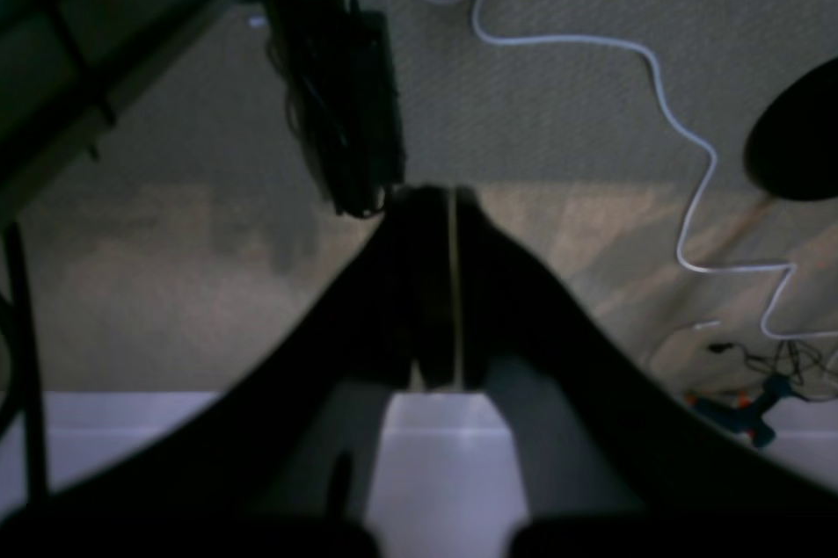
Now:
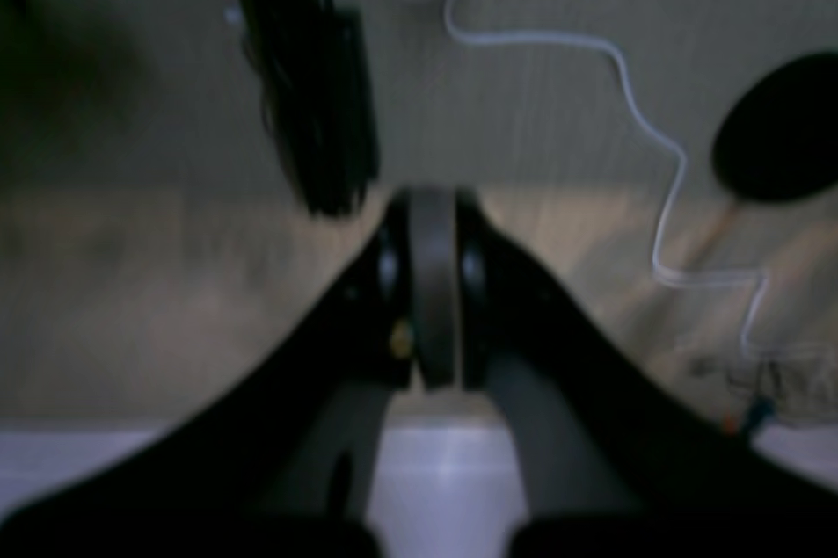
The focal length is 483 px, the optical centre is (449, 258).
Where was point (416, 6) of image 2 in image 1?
[443, 9]
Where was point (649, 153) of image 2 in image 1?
[679, 150]
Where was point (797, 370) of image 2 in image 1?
[816, 347]
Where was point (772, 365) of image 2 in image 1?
[791, 343]
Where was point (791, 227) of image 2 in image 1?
[821, 219]
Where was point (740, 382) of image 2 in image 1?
[758, 356]
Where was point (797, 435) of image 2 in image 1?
[810, 406]
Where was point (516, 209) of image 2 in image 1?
[541, 202]
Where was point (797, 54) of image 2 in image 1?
out of view
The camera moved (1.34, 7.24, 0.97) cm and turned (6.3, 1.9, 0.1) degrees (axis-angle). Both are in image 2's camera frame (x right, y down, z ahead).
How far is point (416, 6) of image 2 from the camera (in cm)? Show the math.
Match in image 1: (443, 9)
Lens distortion: small
Corrected for the turn = (443, 9) rotated by (-6.3, -1.9, -0.1) degrees = (427, 73)
Disparity in y = 73 - 6 = 67 px
Pixels from centre = 73 - 258 = -185 px
Depth = (focal length * move down - pixels from centre * move ahead) / disparity = (483 * 7.24 - (-185) * 0.97) / 67 = (3496.92 - (-179.45)) / 67 = 3676.37 / 67 = 54.9 cm
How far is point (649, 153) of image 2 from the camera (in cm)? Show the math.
Match in image 1: (679, 150)
Lens distortion: small
Corrected for the turn = (679, 150) rotated by (-6.3, -1.9, -0.1) degrees = (656, 205)
Disparity in y = 205 - 153 = 52 px
Pixels from centre = 205 - 258 = -53 px
Depth = (focal length * move down - pixels from centre * move ahead) / disparity = (483 * 7.24 - (-53) * 0.97) / 52 = (3496.92 - (-51.41)) / 52 = 3548.33 / 52 = 68.2 cm
